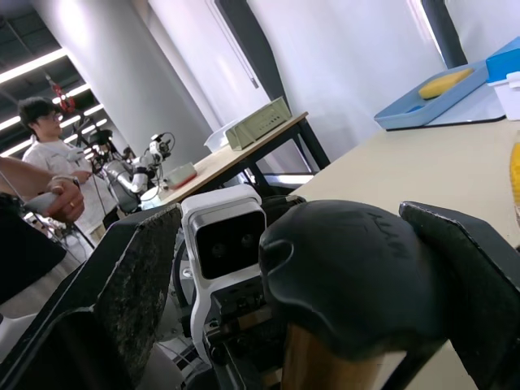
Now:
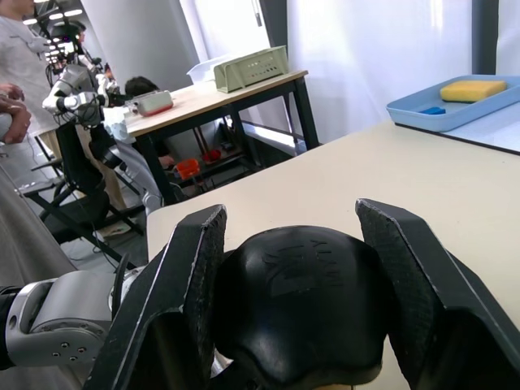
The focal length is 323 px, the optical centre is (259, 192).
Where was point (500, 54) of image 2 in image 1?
[465, 47]
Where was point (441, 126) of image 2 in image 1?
[423, 119]
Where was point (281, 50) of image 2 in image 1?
[280, 101]
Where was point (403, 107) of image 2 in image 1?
[389, 114]
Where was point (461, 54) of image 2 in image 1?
[434, 58]
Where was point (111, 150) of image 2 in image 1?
hidden
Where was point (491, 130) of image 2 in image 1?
[467, 109]
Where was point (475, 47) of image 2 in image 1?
[442, 48]
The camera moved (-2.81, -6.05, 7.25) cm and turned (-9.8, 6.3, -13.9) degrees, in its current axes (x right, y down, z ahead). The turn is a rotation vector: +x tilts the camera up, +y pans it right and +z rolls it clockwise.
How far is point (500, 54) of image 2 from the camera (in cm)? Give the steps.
In image 1: (465, 47)
Lens distortion: too large to triangulate
Depth ≈ 75.1 cm
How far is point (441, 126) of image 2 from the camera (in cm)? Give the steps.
In image 1: (423, 119)
Lens distortion: small
With the camera's turn undone = (423, 119) rotated by (9.8, -6.3, 13.9) degrees = (406, 102)
Parallax in x = 406 − 441 = -35 px
Pixels from centre = 406 − 259 = 147 px
Depth = (focal length × move right − pixels from centre × move ahead) ÷ parallax = (323 × (-2.81) − 147 × 7.25) ÷ (-35) = (-907.63 − 1065.75) ÷ (-35) = -1973.38 ÷ (-35) = 56.4 cm
